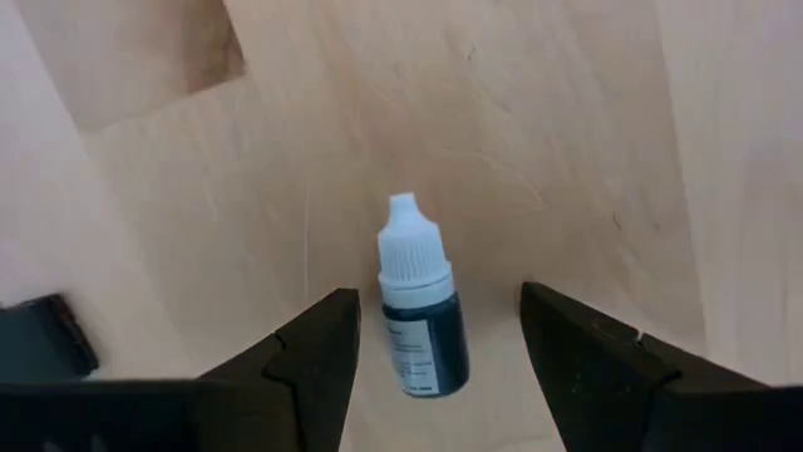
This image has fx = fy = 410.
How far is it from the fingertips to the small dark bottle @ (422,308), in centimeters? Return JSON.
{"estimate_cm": 1.4}
